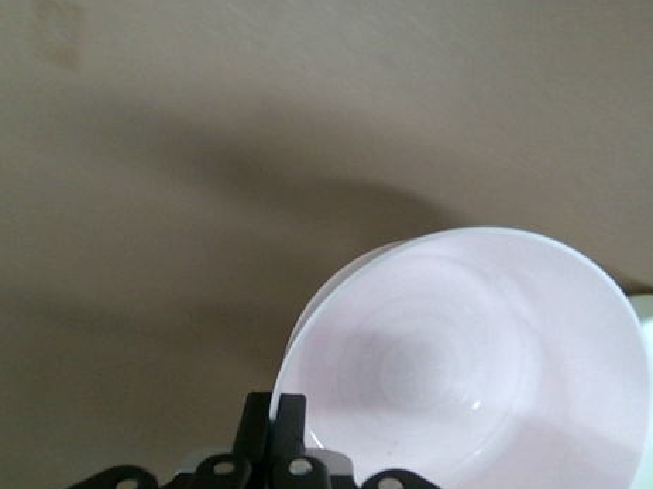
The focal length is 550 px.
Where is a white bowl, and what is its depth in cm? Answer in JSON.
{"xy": [471, 360], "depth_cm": 20.7}
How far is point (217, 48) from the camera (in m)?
0.249
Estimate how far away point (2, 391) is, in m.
0.292
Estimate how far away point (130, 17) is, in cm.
24.5
